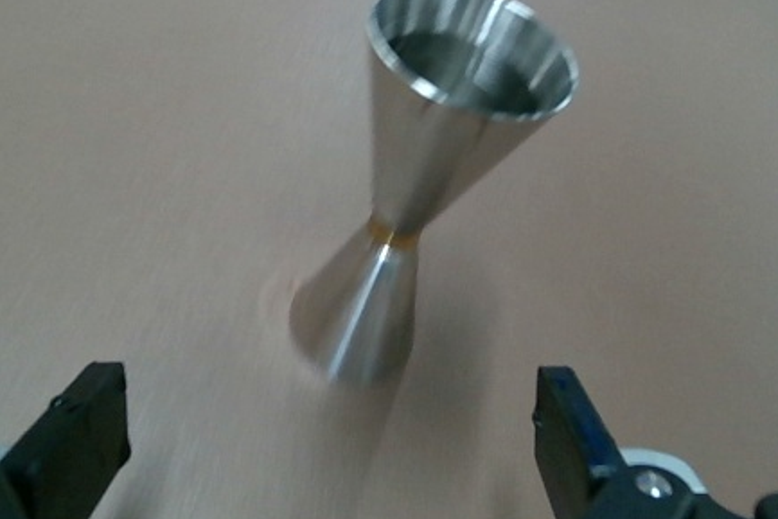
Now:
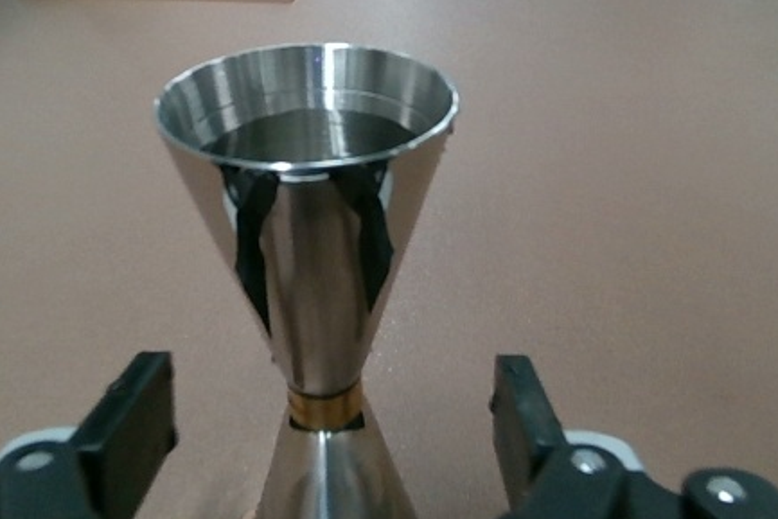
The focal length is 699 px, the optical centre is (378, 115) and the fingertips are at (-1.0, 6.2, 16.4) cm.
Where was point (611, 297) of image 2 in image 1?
[594, 208]
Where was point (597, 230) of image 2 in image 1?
[601, 150]
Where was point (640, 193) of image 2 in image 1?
[645, 130]
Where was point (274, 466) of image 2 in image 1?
[336, 259]
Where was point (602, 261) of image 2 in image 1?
[597, 176]
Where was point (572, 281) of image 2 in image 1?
[568, 184]
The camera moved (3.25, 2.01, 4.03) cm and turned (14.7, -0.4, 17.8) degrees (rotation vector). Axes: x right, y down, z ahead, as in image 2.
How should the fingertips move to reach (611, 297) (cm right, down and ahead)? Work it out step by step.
Match in image 1: (594, 208)
Lens distortion: small
Without the rotation = (594, 208) rotated by (-14.7, 0.4, -17.8) degrees = (660, 320)
Disparity in x = 660 - 611 = 49 px
Pixels from centre = 660 - 378 = 282 px
Depth = (focal length · move right - pixels from centre · move ahead) / disparity = (699 · 3.25 - 282 · 4.03) / 49 = (2271.75 - 1136.46) / 49 = 1135.29 / 49 = 23.2 cm
Right of the camera = (x - centre x) · depth / focal length = (611 - 378) · 23.2 / 699 = 7.7 cm
Down from the camera = (y - centre y) · depth / focal length = (297 - 115) · 23.2 / 699 = 6.0 cm
Offset = (right, down, depth) - fingertips = (7.7, 6.0, 23.2) - (-1.0, 6.2, 16.4) = (8.7, -0.2, 6.8) cm
Would the fingertips close on that exact spot? no
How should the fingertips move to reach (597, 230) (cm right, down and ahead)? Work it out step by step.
Match in image 1: (601, 150)
Lens distortion: small
Without the rotation = (601, 150) rotated by (-14.7, 0.4, -17.8) degrees = (642, 258)
Disparity in x = 642 - 597 = 45 px
Pixels from centre = 642 - 378 = 264 px
Depth = (focal length · move right - pixels from centre · move ahead) / disparity = (699 · 3.25 - 264 · 4.03) / 45 = (2271.75 - 1063.92) / 45 = 1207.83 / 45 = 26.8 cm
Right of the camera = (x - centre x) · depth / focal length = (597 - 378) · 26.8 / 699 = 8.4 cm
Down from the camera = (y - centre y) · depth / focal length = (230 - 115) · 26.8 / 699 = 4.4 cm
Offset = (right, down, depth) - fingertips = (8.4, 4.4, 26.8) - (-1.0, 6.2, 16.4) = (9.4, -1.8, 10.4) cm
Would the fingertips close on that exact spot? no
